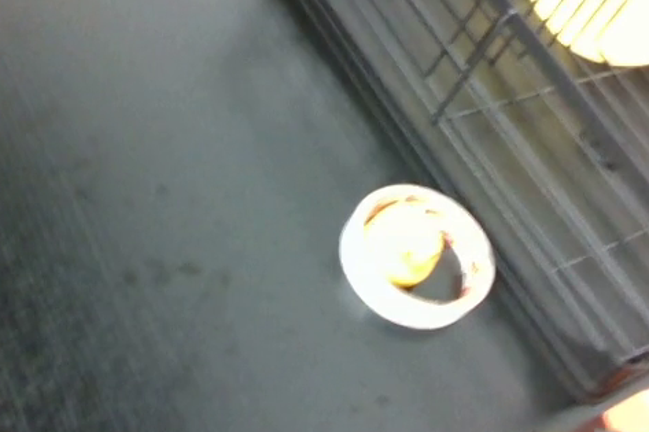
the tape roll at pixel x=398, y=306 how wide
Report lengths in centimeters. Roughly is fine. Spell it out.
Nine centimetres.
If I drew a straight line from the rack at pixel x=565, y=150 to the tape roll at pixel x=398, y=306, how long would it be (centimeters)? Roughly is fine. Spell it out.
Twenty-one centimetres.
